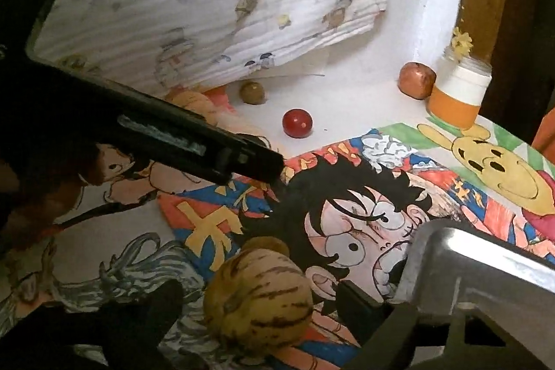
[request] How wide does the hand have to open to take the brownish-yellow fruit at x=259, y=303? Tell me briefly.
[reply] The brownish-yellow fruit at x=259, y=303 measures 1.9 in across.
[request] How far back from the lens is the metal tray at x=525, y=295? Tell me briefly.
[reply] The metal tray at x=525, y=295 appears at a camera distance of 7.1 in.
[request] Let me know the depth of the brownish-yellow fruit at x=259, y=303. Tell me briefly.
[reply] In this image, the depth of the brownish-yellow fruit at x=259, y=303 is roughly 5.2 in.
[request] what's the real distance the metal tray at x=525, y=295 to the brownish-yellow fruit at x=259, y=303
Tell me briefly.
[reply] Going straight from the metal tray at x=525, y=295 to the brownish-yellow fruit at x=259, y=303 covers 8.3 in.
